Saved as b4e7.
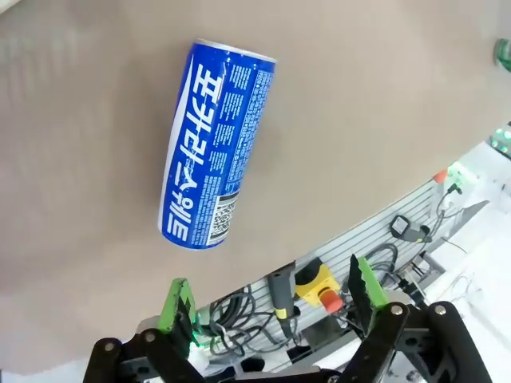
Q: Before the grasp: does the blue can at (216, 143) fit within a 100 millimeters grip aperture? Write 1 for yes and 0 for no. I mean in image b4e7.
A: 1
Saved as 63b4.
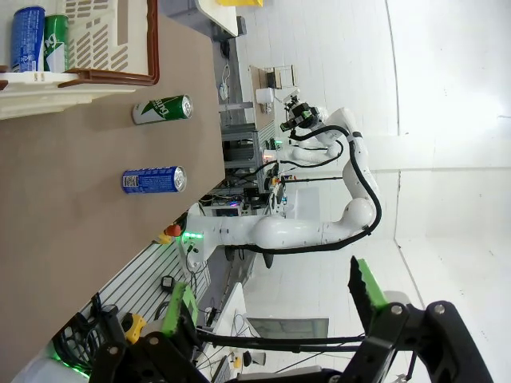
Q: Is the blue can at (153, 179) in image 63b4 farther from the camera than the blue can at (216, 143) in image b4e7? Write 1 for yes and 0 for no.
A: 1
